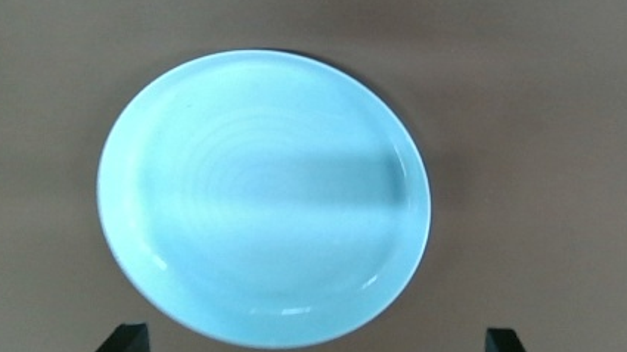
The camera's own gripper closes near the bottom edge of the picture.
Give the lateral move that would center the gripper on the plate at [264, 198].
Left 0.044m.
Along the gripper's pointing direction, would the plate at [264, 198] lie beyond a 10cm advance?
Yes.
